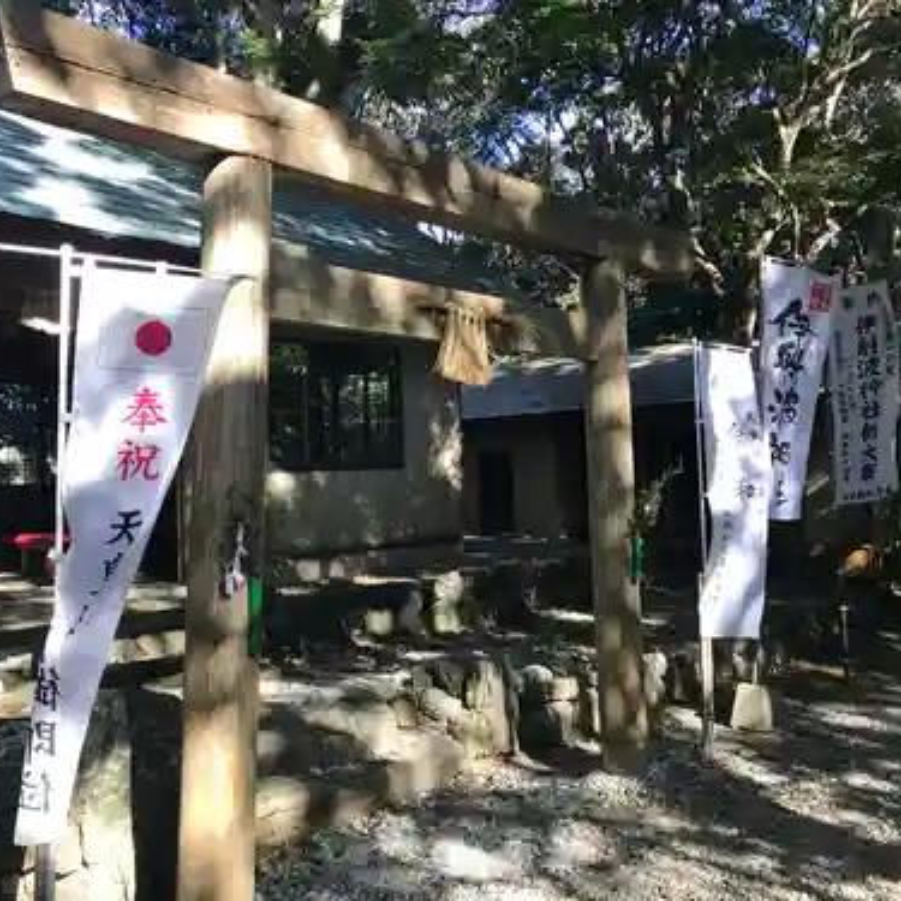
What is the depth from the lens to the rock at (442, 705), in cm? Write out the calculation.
Edge pixels: (418, 694), (465, 719)
Physical size across the line of sight ~ 33.9 cm
Size in pixels = sqrt((465 - 418)**2 + (719 - 694)**2) = 53 px
Focal length ~ 1110 px
Depth = focal length * physical size / size in pixels = 1110 * 33.9 / 53 = 710.0 cm
